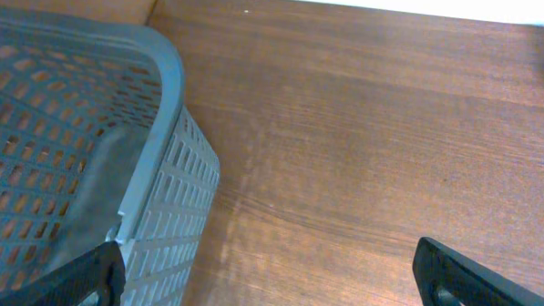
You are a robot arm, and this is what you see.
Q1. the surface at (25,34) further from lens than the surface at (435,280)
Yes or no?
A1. Yes

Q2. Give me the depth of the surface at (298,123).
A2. 51.3 cm

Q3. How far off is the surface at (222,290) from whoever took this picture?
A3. 45.5 cm

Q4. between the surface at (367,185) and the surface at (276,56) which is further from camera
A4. The surface at (276,56)

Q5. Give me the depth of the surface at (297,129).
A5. 51.0 cm

